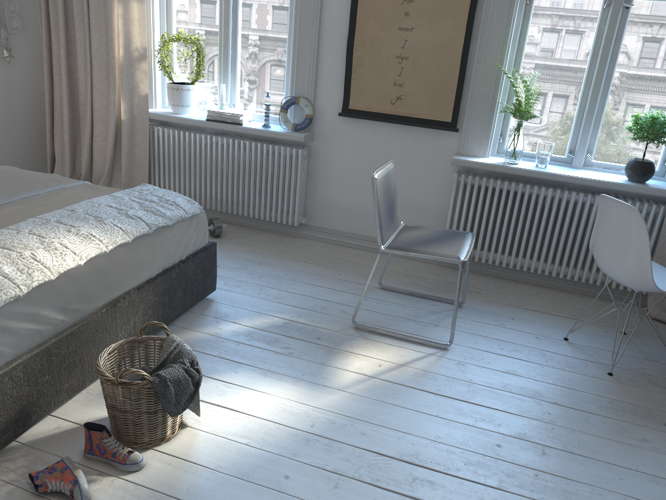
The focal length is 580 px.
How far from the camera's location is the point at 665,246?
129 inches

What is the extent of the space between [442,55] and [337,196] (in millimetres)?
1153

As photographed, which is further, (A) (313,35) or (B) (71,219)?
(A) (313,35)

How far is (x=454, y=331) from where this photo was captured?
3.02 meters

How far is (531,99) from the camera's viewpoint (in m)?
3.29

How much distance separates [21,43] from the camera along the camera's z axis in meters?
4.24

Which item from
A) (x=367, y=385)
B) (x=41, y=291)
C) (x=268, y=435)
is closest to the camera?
(x=41, y=291)

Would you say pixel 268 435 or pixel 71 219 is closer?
pixel 268 435

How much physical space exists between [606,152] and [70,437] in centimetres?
324

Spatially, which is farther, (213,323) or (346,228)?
(346,228)

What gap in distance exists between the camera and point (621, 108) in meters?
3.40

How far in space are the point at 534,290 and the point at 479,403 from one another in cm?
143

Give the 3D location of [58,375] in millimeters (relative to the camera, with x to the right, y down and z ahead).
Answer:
(-993, 417, 2084)

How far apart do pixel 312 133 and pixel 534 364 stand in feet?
6.84

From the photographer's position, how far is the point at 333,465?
202 cm

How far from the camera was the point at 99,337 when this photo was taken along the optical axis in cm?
226

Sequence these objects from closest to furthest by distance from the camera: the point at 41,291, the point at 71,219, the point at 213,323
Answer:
the point at 41,291 < the point at 71,219 < the point at 213,323

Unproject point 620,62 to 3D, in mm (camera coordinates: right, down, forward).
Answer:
(1660, -1143, 3326)

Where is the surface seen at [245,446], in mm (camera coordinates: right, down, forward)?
(-314, 666, 2072)

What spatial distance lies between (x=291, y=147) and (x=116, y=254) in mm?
1848

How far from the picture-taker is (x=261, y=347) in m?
2.71

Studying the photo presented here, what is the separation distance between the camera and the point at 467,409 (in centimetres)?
240

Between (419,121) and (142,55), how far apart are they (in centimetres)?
193
